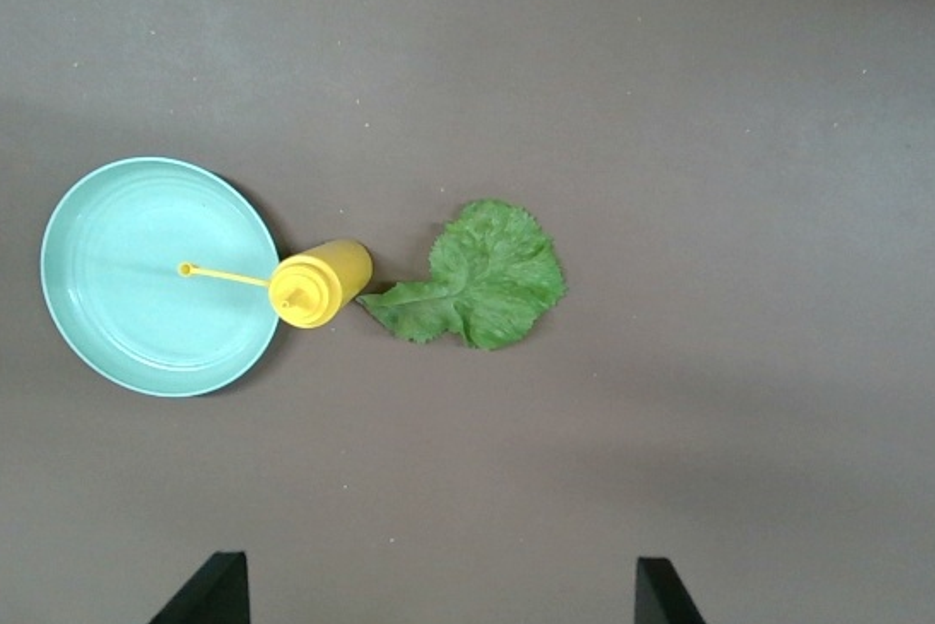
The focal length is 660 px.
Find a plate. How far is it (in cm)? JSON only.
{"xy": [163, 332], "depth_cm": 56.9}
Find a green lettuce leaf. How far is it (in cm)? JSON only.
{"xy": [496, 276], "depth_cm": 55.1}
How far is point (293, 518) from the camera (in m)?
0.610
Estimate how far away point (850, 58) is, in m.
0.524
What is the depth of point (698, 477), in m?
0.598
